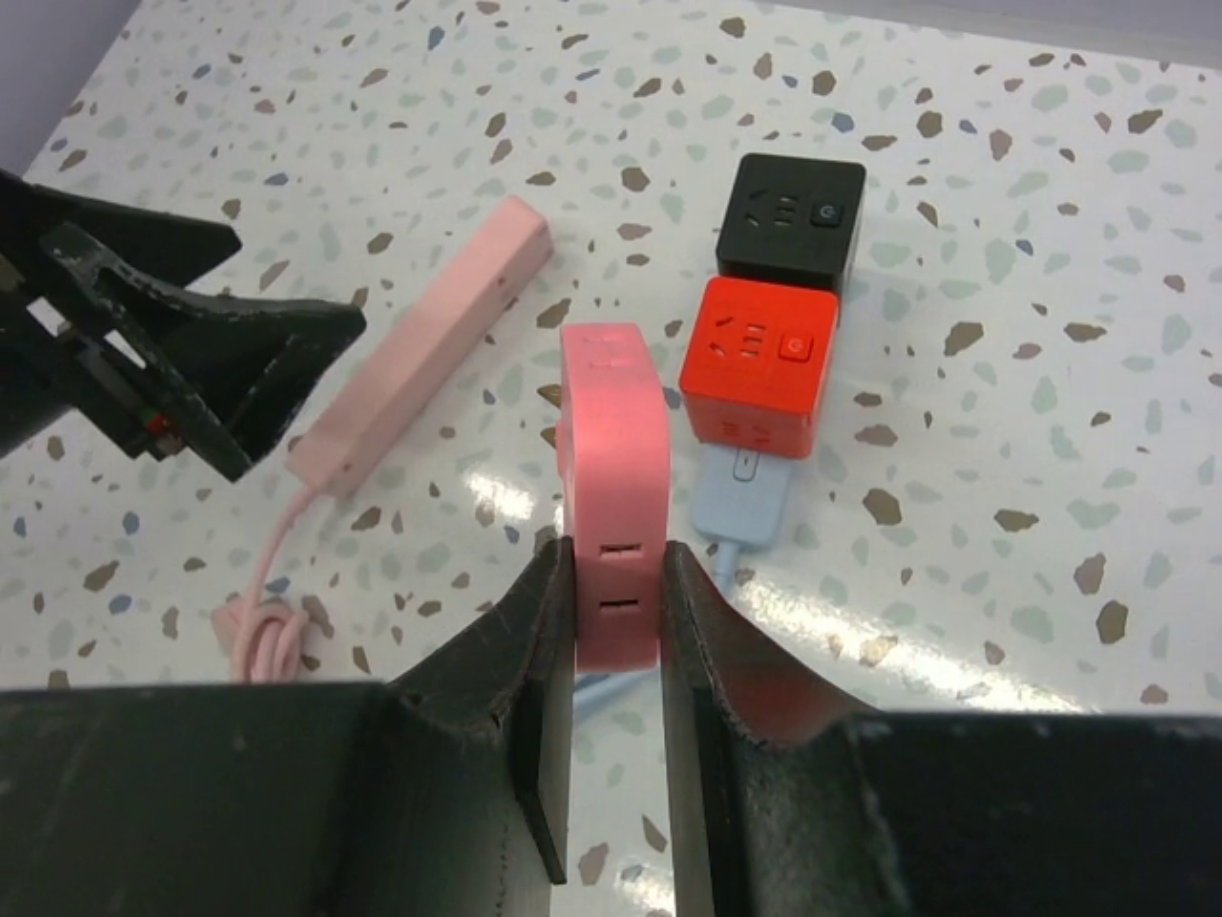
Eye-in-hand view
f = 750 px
grip width for the pink plug block (m) ... 0.017
the black cube adapter at (787,214) width (m) ... 0.060
lens-to-red cube adapter at (764,365) distance (m) ... 0.321
the pale blue power strip at (743,501) → the pink plug block at (615,430) length (m) ... 0.251
the pale blue power strip camera range (m) ... 0.367
